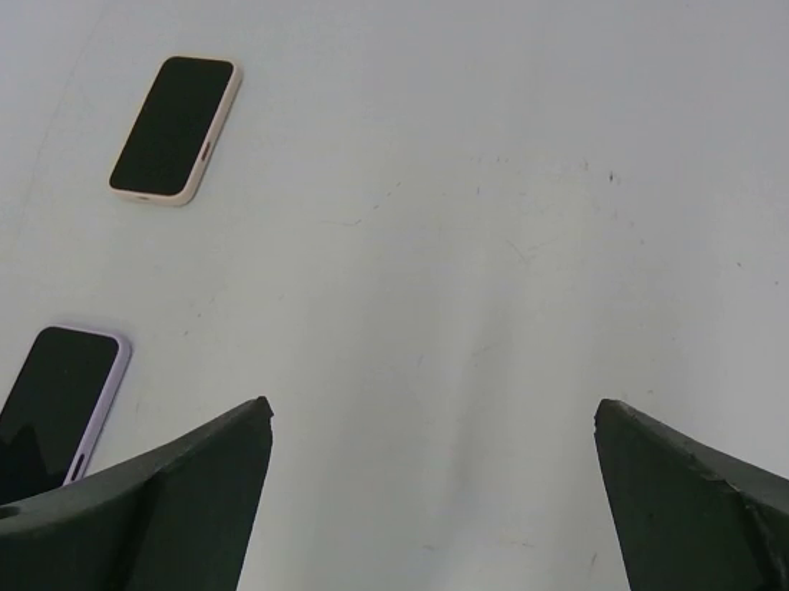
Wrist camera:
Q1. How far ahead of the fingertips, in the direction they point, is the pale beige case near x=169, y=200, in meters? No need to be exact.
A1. 0.30 m

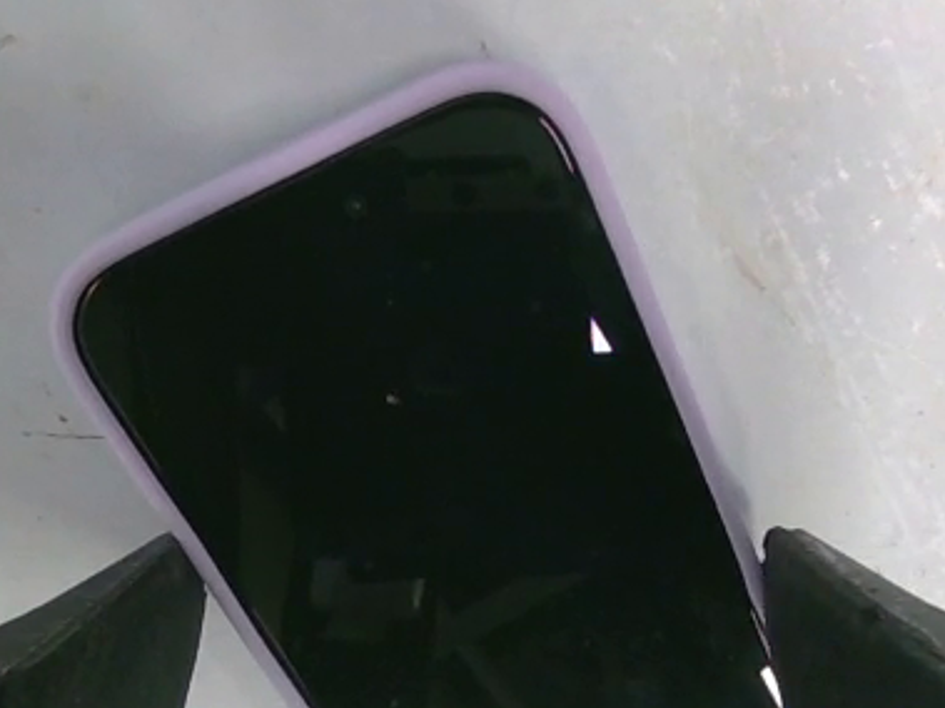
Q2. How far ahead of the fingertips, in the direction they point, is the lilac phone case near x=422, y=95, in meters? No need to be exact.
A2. 0.03 m

